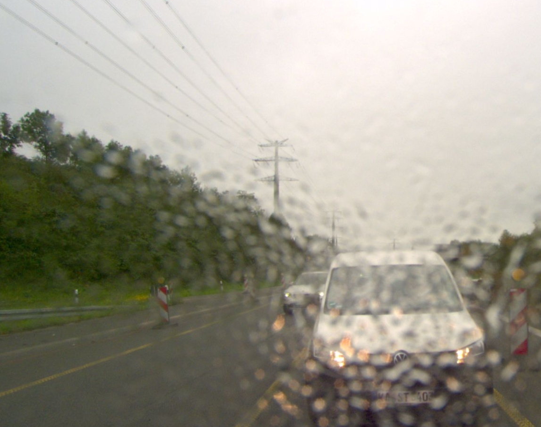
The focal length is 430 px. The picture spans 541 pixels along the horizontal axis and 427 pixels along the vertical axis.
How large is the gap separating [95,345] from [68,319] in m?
6.11

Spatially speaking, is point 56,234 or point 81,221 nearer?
point 56,234

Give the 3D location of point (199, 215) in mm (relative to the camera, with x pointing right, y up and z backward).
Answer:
(-8081, -592, -57360)

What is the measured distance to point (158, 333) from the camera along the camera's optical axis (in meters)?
12.9

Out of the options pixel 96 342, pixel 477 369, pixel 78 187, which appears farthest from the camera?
pixel 78 187

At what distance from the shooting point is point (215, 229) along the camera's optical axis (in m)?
58.6

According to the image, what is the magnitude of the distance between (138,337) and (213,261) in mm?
33154

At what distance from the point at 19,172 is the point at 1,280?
12634mm

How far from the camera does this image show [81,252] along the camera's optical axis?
33.8 m

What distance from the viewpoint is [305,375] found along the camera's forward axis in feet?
12.4

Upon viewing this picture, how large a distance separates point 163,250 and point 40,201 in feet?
30.6

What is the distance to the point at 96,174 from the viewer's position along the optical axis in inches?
2020

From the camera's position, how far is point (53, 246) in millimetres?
32827

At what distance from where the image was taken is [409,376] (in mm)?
3255

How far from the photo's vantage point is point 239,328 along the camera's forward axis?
1290 centimetres

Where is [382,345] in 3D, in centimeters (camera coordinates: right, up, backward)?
(105, -122, -376)

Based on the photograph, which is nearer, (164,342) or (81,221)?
(164,342)

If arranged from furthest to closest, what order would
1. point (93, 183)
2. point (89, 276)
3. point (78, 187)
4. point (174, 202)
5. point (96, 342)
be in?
point (174, 202) → point (93, 183) → point (78, 187) → point (89, 276) → point (96, 342)

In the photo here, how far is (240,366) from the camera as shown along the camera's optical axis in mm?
7617

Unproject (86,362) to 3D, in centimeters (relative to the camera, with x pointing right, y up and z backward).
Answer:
(-347, -298, -913)

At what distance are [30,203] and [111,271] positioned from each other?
647 cm

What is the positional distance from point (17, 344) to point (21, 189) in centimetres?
2316

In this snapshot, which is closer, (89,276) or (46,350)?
(46,350)
